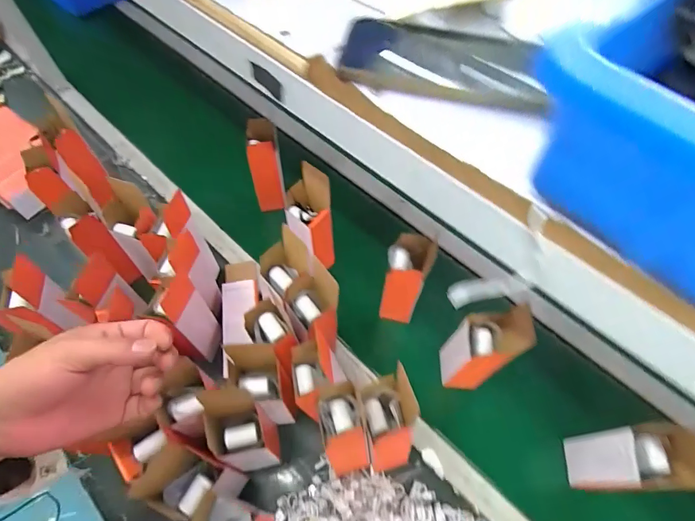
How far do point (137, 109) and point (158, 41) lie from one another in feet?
0.765

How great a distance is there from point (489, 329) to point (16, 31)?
1.379 meters

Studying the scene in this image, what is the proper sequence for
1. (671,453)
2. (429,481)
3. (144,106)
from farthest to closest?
1. (144,106)
2. (429,481)
3. (671,453)

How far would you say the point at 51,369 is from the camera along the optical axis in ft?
0.932

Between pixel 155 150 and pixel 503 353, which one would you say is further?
pixel 155 150

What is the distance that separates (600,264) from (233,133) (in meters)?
1.126

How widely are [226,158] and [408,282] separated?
85.1cm

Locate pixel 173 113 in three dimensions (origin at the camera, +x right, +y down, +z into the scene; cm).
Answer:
(-55.1, -46.4, 125.2)

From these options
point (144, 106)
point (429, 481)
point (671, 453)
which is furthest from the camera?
point (144, 106)

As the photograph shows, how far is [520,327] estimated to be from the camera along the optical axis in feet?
1.719

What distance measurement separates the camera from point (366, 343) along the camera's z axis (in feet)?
3.396

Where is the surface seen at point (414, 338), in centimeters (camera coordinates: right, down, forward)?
(16.9, 19.7, 100.2)

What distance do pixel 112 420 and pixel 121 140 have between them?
0.886 m

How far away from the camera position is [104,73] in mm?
1307

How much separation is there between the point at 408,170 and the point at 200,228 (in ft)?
2.200

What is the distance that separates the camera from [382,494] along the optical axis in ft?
1.959

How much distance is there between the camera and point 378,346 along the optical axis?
1.029 metres

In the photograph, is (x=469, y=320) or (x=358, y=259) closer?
(x=469, y=320)

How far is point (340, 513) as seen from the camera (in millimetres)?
575

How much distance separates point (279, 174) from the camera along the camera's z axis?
0.792 meters

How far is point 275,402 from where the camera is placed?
544mm

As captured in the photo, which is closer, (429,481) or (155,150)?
(429,481)

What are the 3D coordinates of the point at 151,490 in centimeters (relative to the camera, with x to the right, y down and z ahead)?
(-23.8, 27.9, 48.1)
